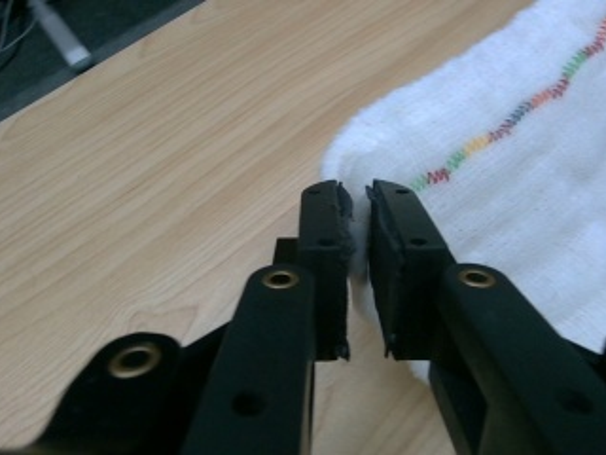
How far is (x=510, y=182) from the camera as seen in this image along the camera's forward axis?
0.414 feet

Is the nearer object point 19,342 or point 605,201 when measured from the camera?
point 605,201

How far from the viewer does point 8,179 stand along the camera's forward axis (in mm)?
226

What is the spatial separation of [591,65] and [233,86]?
0.174 m

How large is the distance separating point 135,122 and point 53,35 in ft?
5.118

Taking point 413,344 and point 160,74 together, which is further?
point 160,74

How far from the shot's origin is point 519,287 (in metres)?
0.132

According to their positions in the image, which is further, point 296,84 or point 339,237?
point 296,84

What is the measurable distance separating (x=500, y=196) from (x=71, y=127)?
0.230 m

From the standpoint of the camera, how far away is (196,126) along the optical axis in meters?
0.225

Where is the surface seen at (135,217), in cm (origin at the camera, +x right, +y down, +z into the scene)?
(-7.9, -0.5, 20.0)

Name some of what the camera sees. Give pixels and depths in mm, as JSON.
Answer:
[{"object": "cloth", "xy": [589, 162], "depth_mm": 144}]

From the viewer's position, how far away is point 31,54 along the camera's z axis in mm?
1485

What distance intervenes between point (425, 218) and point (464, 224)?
39 millimetres

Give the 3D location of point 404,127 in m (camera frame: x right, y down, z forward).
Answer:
(0.028, -0.027, 0.111)

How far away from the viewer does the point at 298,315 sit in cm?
6.5

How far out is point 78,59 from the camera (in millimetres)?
1370

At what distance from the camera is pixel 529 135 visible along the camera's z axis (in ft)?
0.425
